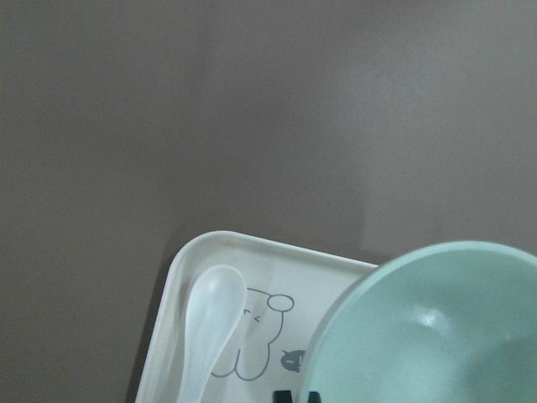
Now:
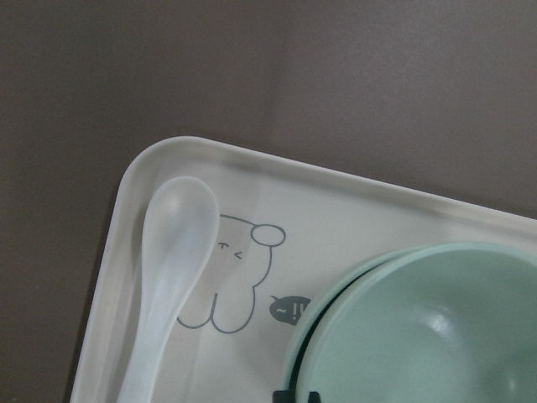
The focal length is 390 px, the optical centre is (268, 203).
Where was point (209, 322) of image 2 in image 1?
[233, 372]
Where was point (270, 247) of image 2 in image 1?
[282, 312]
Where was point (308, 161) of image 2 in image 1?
[311, 245]
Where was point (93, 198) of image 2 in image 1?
[146, 275]
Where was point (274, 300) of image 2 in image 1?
[284, 353]
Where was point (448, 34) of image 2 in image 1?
[418, 145]
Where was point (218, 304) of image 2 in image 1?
[241, 357]
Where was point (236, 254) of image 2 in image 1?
[255, 318]
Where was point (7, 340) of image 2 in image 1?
[76, 388]
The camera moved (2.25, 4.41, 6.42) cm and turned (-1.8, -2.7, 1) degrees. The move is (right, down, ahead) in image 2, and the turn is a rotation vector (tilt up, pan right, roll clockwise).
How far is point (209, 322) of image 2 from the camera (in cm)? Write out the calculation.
In image 1: (233, 372)
Lens distortion: small
With the camera's turn undone = (233, 372) rotated by (1.8, 2.7, -1) degrees = (255, 358)
Parallax in x = 255 - 209 = 46 px
Pixels from centre = 255 - 268 = -13 px
Depth = (focal length * move right - pixels from centre * move ahead) / parallax = (390 * 2.25 - (-13) * 6.42) / 46 = (877.5 - (-83.46)) / 46 = 960.96 / 46 = 20.9 cm
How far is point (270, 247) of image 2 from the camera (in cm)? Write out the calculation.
In image 1: (282, 312)
Lens distortion: small
With the camera's turn undone = (282, 312) rotated by (1.8, 2.7, -1) degrees = (302, 299)
Parallax in y = 299 - 247 = 52 px
Pixels from centre = 299 - 203 = 96 px
Depth = (focal length * move down - pixels from centre * move ahead) / parallax = (390 * 4.41 - 96 * 6.42) / 52 = (1719.9 - 616.32) / 52 = 1103.58 / 52 = 21.2 cm
